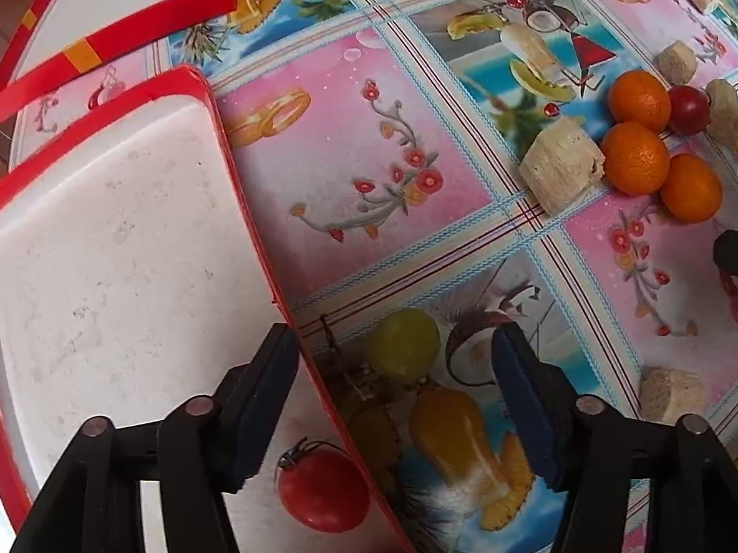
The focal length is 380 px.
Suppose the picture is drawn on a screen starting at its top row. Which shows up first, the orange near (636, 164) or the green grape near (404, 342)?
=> the orange
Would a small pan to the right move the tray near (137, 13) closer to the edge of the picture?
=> yes
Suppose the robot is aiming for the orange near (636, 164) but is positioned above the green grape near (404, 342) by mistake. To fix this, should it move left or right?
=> right
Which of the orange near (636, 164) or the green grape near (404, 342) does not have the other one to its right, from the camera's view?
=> the orange
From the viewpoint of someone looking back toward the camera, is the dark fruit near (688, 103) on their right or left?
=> left
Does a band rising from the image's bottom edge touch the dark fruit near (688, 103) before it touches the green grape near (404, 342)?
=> no
